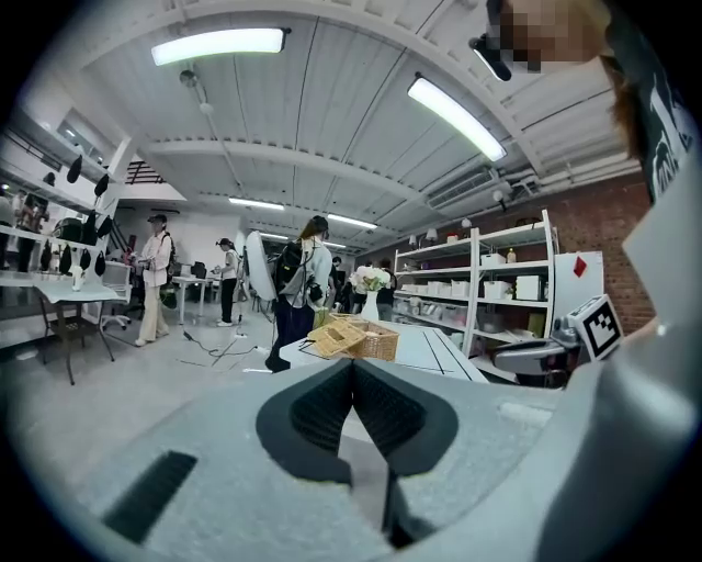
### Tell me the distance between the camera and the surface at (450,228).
11.0 feet

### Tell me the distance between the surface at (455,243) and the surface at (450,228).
4.1 feet

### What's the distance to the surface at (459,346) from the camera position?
6.7 feet

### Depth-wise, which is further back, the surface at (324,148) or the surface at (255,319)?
the surface at (255,319)

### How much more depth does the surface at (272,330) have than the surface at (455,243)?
1.6 feet

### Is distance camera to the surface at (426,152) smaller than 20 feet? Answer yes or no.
yes

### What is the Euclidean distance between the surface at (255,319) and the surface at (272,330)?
2.7 feet

